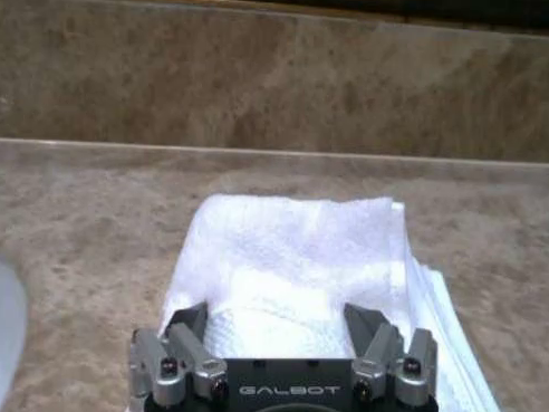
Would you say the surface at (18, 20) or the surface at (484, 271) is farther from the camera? The surface at (18, 20) sits farther back.
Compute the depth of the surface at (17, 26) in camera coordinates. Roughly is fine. The surface at (17, 26) sits about 14 inches away.
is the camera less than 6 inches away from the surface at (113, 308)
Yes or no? no
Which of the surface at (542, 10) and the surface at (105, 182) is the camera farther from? The surface at (542, 10) is more distant.
